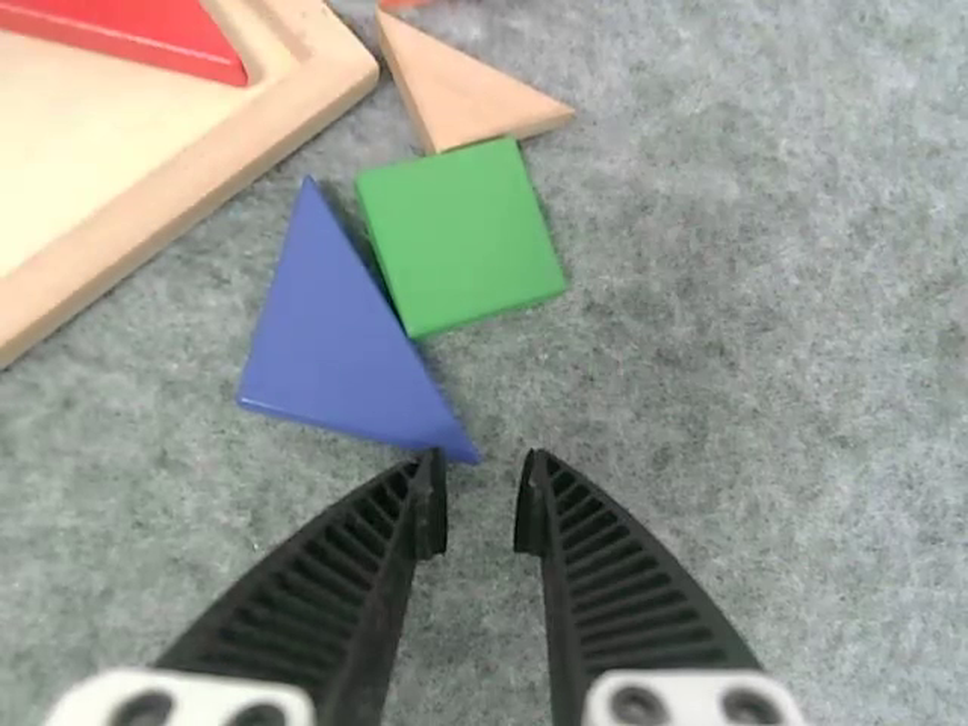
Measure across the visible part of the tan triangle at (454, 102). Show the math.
Actual span ≈ 2.4 cm
Edge pixels: (429, 153), (477, 59)
Span in the image = √((477 - 429)² + (153 - 59)²) = 106 px
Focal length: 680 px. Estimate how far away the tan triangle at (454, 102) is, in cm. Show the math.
Depth = focal length × actual span / span in the image = 680 × 2.4 / 106 = 15.4 cm
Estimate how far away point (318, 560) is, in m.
0.099
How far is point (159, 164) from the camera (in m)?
0.138
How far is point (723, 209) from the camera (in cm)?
16.8
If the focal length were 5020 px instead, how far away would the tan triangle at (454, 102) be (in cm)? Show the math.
Depth = focal length × actual span / span in the image = 5020 × 2.4 / 106 = 113.7 cm
